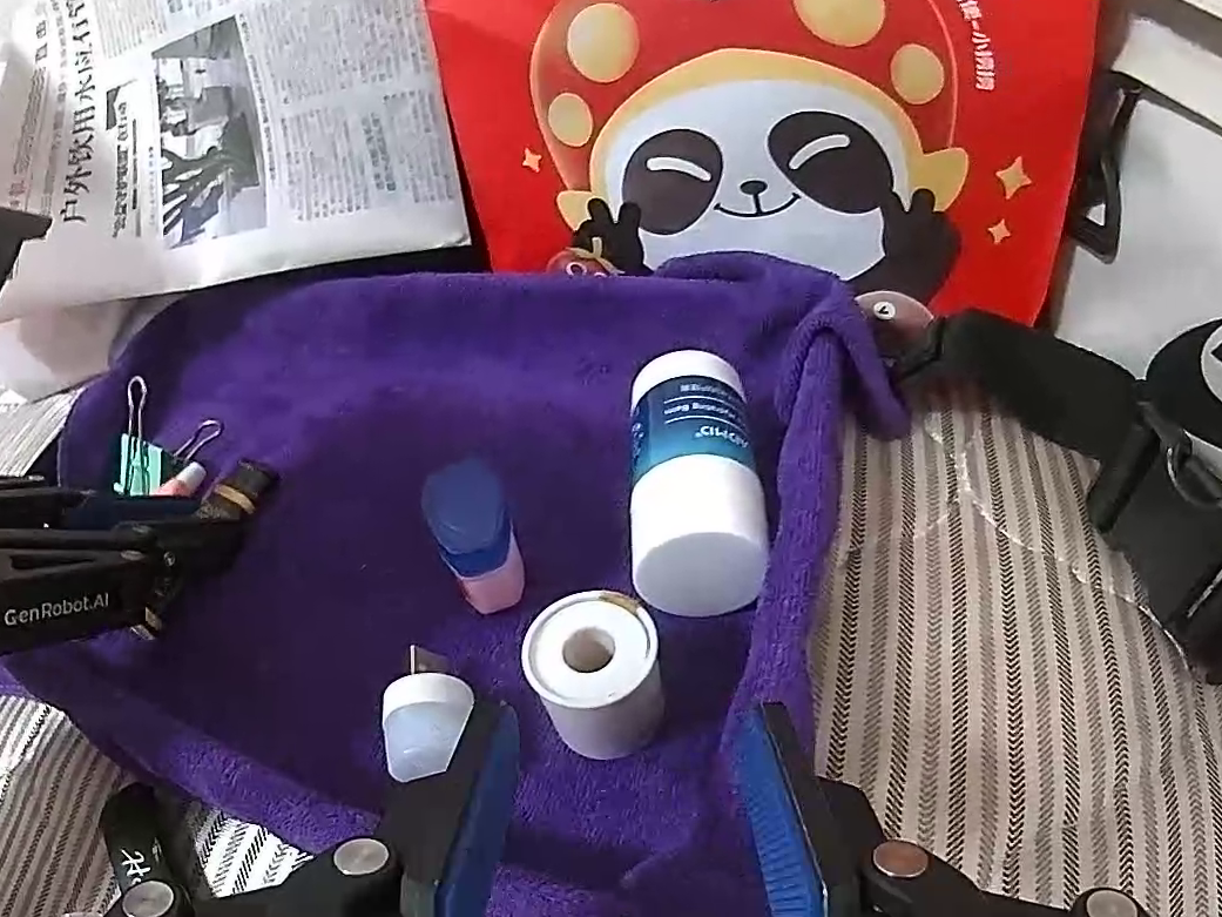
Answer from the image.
Determine the physical width of the white roll near (592, 647). Measure in cm. A rough figure will do. -> To grasp the white roll near (592, 647), the gripper must open about 3 cm.
nearer the camera? the newspaper or the red panda bag -> Weighing the newspaper against the red panda bag for camera distance, the nearer is the red panda bag.
Which is closest to the camera between the white roll near (592, 647) and the purple towel near (351, 386)? -> In the comparison between the white roll near (592, 647) and the purple towel near (351, 386), the closer to the camera is the white roll.
